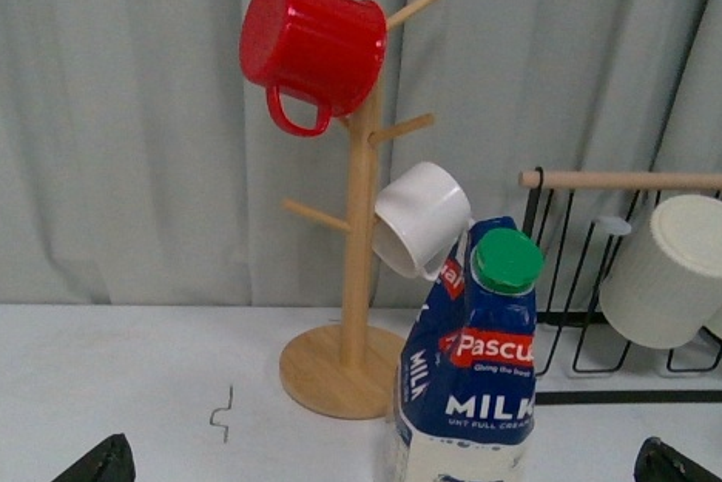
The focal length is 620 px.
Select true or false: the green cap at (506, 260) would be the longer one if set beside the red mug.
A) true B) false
B
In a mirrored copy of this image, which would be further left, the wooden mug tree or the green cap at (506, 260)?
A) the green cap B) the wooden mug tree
A
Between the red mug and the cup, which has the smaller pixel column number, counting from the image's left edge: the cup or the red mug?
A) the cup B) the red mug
B
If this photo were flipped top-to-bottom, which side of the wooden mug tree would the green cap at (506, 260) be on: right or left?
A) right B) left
A
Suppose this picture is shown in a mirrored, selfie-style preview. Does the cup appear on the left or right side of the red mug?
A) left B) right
A
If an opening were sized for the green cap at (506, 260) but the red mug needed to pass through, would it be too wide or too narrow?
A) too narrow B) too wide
A
